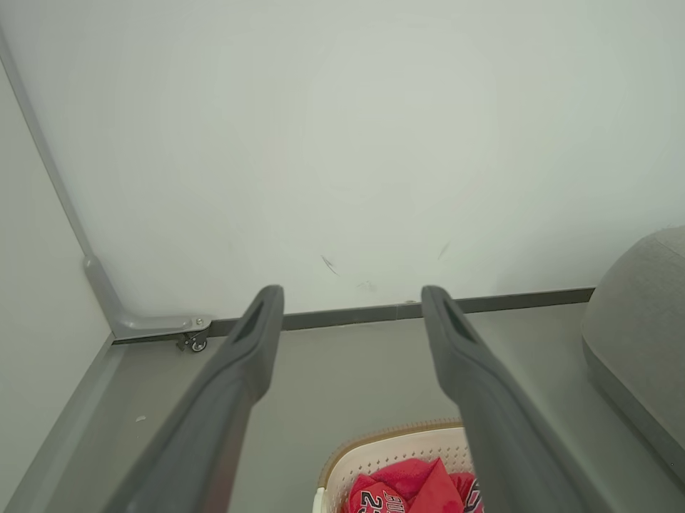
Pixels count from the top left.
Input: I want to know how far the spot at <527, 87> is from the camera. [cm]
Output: About 65.6 cm
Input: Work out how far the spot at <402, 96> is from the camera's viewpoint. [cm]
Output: About 65.8 cm
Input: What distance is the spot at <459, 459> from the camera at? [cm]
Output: About 49.3 cm
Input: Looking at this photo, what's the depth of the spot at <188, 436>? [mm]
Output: About 60 mm
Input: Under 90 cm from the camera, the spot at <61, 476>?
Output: Yep
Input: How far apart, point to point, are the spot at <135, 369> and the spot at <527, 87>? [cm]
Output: About 102.9 cm
